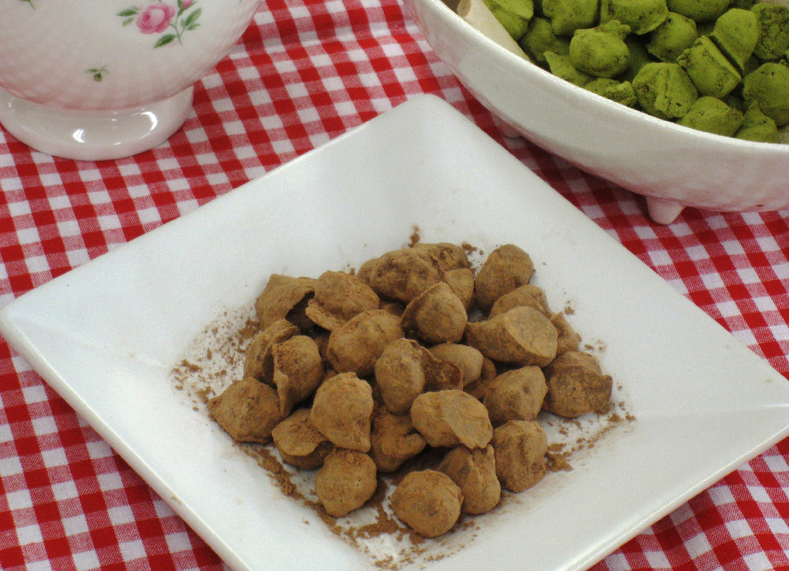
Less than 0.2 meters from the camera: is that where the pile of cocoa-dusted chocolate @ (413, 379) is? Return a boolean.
False
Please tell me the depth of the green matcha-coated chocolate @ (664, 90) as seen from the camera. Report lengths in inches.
19.0 inches
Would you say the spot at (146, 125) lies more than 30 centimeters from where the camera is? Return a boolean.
True
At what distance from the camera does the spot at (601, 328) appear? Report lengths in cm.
46.0 centimeters
